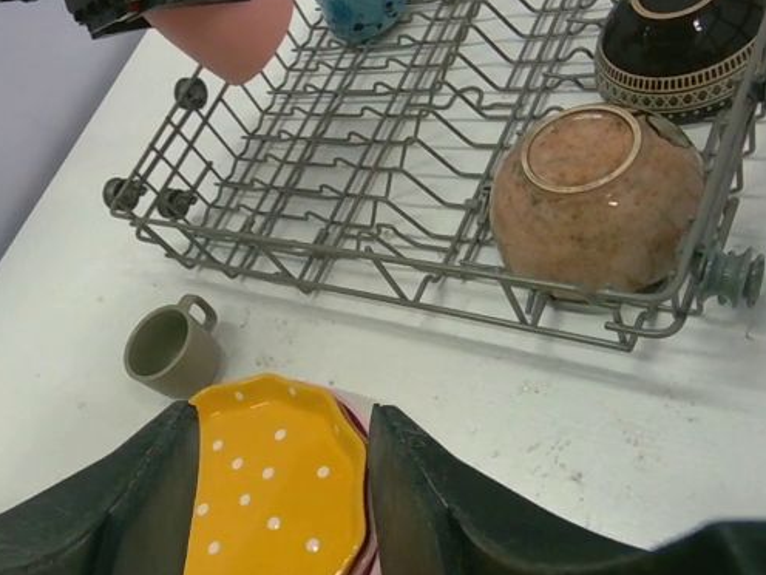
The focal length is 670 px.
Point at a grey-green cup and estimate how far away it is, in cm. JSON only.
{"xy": [187, 356], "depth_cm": 50.9}
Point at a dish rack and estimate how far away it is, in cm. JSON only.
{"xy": [306, 184], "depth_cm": 60.5}
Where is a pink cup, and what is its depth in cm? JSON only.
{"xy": [229, 34], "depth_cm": 46.7}
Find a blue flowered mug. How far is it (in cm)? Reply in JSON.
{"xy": [369, 6], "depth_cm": 62.1}
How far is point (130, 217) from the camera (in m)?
0.57
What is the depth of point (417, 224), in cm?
51.1
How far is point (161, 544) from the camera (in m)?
0.10
